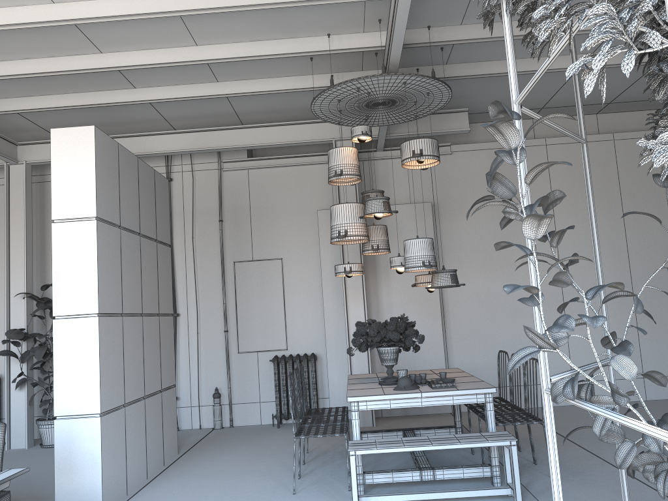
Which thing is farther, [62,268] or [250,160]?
[250,160]

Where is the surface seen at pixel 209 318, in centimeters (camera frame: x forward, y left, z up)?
(843, 182, -98)

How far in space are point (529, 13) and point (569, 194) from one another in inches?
272

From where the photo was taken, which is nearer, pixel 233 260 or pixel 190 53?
pixel 190 53

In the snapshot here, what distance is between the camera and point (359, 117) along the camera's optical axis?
256 inches

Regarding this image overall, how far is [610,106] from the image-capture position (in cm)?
875

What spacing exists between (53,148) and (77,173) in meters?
0.31

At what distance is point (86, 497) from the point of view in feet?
15.3

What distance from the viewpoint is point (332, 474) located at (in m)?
5.39

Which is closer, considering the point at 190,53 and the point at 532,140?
the point at 190,53

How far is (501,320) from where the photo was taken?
8290mm

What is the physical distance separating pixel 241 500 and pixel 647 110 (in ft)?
27.1

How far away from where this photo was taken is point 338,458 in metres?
6.00

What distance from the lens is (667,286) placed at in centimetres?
827

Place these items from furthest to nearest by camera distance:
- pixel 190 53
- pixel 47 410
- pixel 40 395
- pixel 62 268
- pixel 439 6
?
pixel 40 395, pixel 47 410, pixel 190 53, pixel 439 6, pixel 62 268

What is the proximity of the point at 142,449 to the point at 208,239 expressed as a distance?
3617 mm

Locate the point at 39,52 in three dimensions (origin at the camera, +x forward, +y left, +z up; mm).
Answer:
(5890, 2999, 2016)

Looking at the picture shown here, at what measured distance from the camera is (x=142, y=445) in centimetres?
561

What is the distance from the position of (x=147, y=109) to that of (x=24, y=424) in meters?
4.49

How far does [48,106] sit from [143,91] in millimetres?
1161

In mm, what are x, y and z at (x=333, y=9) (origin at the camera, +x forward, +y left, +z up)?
(5442, 9, 2267)

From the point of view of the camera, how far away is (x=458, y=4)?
5.50m

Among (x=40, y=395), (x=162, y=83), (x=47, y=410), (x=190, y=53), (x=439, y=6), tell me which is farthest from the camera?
(x=40, y=395)
